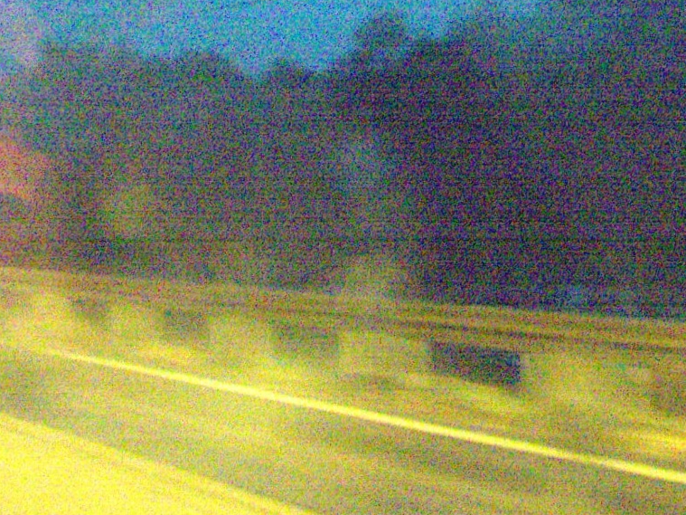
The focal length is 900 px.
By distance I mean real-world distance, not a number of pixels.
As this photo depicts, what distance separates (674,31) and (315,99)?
4125cm

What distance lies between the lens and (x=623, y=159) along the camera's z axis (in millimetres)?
29295

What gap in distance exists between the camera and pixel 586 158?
3071cm

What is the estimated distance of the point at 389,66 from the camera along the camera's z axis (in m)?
62.4

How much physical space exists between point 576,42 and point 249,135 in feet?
128

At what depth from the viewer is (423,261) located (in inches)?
2191

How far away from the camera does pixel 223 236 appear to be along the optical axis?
42198 mm

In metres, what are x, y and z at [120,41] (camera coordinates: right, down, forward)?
(-19.45, -18.55, 80.47)

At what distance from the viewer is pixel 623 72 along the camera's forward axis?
27.1 m

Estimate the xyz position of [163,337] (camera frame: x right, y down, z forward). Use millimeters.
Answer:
(-6553, 2817, 34296)

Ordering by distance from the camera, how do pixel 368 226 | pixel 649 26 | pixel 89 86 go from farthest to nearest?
pixel 89 86 → pixel 368 226 → pixel 649 26

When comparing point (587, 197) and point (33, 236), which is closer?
point (587, 197)

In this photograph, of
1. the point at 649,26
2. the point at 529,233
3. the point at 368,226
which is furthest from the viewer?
the point at 368,226

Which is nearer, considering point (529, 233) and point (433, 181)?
point (529, 233)

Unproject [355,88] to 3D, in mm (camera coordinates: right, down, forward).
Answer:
(874, -11045, 60239)

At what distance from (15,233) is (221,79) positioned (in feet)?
85.5

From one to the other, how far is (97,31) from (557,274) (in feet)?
195

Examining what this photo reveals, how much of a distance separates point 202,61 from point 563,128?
40.9 m

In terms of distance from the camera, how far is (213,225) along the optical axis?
1733 inches

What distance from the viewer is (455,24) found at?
6448cm

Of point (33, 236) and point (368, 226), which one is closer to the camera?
point (33, 236)

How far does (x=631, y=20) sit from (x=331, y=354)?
13.9m

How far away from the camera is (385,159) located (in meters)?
63.0
